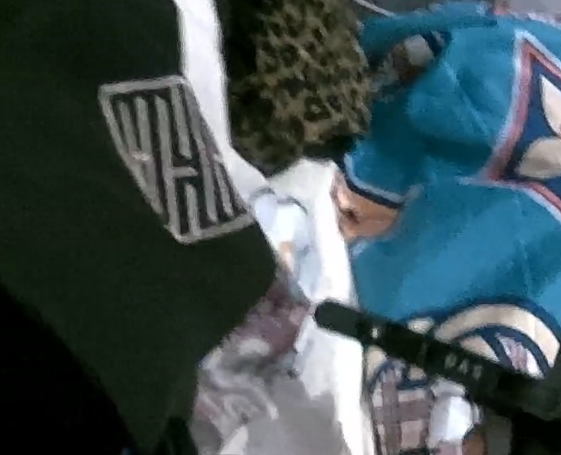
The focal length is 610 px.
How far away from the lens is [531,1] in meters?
1.365

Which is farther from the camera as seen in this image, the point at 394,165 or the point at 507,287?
the point at 394,165

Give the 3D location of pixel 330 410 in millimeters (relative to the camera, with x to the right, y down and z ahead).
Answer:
(47, 157, 512)

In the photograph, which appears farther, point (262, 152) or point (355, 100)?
point (355, 100)

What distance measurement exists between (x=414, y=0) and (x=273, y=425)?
772 mm

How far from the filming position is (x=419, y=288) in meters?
0.563

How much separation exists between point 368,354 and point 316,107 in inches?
9.59

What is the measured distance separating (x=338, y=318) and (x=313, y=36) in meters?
0.235

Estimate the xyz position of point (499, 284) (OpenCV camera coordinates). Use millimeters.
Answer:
(202, 47, 527)

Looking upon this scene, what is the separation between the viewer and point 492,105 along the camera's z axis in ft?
1.821

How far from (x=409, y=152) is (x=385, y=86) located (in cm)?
7.6

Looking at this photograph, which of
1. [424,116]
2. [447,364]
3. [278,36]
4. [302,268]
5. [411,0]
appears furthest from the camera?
[411,0]

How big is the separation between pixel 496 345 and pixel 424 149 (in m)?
0.208

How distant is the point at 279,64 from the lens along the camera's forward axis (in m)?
0.429

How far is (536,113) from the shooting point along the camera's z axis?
0.538 meters

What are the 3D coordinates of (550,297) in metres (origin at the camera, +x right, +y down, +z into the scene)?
(0.245, 0.055, 0.503)

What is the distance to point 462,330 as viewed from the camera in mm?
531

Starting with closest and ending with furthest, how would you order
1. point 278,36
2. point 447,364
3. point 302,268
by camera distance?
point 447,364, point 278,36, point 302,268

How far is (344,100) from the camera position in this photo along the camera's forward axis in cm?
53.3

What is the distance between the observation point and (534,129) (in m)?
0.537

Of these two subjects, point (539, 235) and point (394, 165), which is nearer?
point (539, 235)

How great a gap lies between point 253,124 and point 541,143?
0.288 meters

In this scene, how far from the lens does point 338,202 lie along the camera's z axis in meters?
0.639
